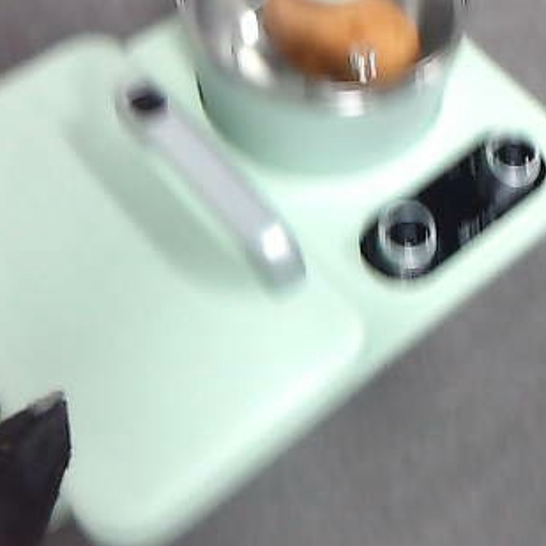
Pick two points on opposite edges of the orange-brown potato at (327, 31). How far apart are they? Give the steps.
Real span ≈ 8.5 cm
Edge pixels: (264, 23), (419, 43)
Apparent span = √((419 − 264)² + (43 − 23)²) = 156 px
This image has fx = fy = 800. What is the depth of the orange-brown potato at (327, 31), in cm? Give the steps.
Depth = focal length × real span / apparent span = 800 × 8.5 / 156 = 43.6 cm
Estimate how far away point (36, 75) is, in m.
0.456
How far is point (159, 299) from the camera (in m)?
0.405
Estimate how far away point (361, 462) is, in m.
0.468
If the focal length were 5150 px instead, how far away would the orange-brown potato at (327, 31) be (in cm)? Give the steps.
Depth = focal length × real span / apparent span = 5150 × 8.5 / 156 = 280.6 cm
